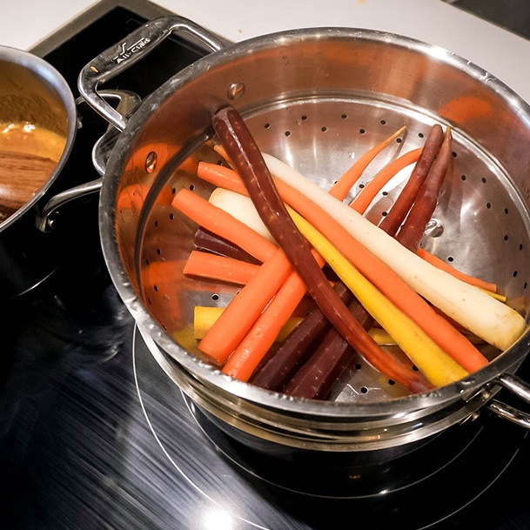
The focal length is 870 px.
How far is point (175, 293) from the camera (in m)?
0.497
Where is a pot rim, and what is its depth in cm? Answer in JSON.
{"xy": [218, 375], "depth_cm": 38.3}
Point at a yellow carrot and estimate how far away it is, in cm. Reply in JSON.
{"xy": [387, 312], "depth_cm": 45.8}
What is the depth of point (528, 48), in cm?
58.7
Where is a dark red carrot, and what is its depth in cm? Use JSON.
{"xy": [298, 245], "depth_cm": 47.1}
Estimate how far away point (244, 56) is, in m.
0.492
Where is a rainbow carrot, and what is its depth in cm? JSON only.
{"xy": [365, 268], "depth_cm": 47.2}
